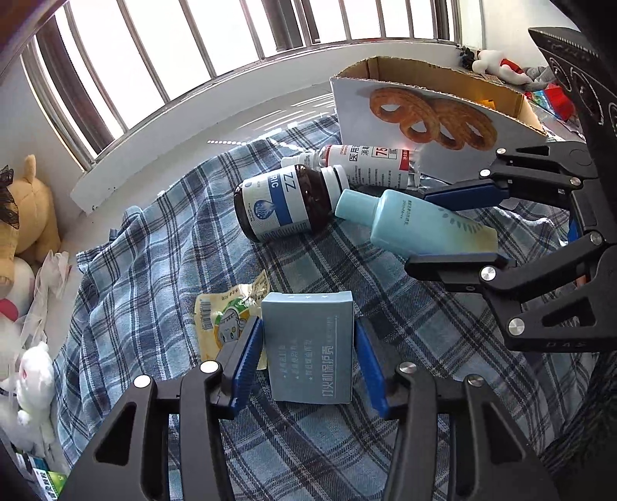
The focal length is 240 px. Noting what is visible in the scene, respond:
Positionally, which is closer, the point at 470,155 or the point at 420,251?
the point at 420,251

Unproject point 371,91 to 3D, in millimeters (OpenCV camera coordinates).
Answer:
(56, -150, 166)

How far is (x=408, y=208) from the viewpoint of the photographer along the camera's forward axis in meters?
0.123

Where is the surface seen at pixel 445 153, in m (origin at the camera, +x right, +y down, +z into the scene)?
(0.124, -0.096, 0.171)

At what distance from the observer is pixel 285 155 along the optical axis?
0.909 ft

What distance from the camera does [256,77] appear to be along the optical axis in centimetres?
38.6

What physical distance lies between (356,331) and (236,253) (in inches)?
5.37

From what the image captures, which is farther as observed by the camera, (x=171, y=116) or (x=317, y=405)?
(x=171, y=116)

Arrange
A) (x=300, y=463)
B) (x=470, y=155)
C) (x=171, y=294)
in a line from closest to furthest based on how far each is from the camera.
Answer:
(x=300, y=463) → (x=470, y=155) → (x=171, y=294)

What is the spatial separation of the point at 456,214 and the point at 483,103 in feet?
0.679

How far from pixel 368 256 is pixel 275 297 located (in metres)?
0.086

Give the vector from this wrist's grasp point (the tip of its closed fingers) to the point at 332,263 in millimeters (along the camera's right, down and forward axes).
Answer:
(19, -33, 50)

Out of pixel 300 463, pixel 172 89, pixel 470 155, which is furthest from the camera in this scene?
pixel 172 89

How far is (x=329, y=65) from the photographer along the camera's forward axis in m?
0.415

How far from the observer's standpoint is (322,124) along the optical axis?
29.8 centimetres

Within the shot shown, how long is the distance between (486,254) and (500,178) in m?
0.058

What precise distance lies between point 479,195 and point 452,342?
9.5cm

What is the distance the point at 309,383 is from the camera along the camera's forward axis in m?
0.115

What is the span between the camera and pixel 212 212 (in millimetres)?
240

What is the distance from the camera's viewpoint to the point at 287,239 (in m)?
0.202

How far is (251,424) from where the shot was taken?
5.01 inches

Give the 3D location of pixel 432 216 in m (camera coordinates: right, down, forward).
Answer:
(0.071, -0.025, 0.122)

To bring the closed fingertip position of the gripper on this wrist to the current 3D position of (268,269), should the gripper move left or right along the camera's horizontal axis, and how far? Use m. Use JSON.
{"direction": "left", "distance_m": 0.032}

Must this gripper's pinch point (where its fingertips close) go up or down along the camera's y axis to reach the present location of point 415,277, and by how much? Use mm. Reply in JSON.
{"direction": "up", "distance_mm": 26}

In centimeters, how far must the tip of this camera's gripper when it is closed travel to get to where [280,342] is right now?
2.2

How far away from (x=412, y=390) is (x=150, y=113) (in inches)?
24.33

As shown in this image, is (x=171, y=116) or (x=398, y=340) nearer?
(x=398, y=340)
